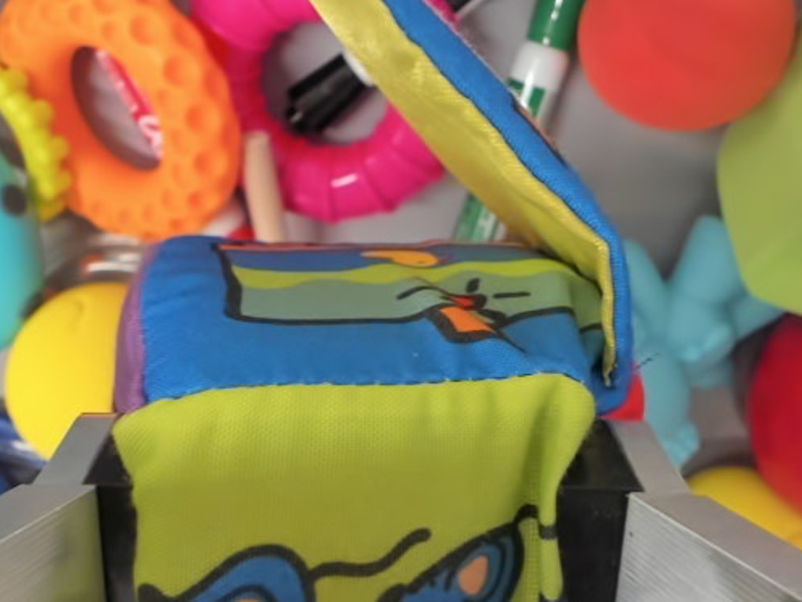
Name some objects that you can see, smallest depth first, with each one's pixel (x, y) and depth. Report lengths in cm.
1. yellow ball: [60, 368], 25.1 cm
2. light blue rubber toy: [688, 326], 27.2 cm

